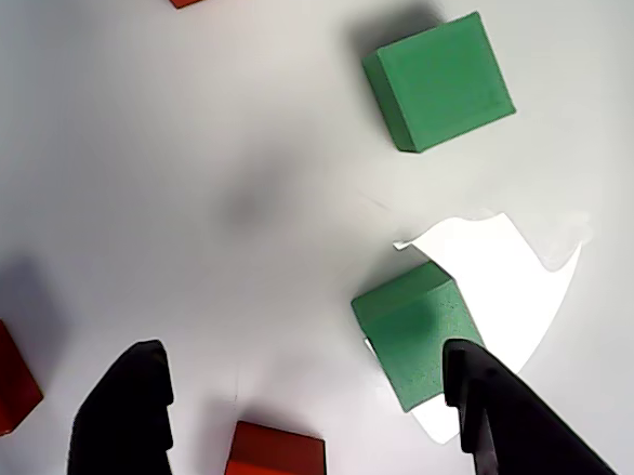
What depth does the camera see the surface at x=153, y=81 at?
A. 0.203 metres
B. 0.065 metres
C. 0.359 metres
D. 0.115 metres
D.
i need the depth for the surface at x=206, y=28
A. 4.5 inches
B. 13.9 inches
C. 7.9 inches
A.
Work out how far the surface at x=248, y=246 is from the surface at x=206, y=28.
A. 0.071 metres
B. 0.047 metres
B.
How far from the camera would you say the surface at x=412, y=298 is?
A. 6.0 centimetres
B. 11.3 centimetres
B.
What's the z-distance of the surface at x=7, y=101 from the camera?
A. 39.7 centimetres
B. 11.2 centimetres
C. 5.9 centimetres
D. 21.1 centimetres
B.
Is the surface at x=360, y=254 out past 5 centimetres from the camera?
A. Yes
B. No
A.
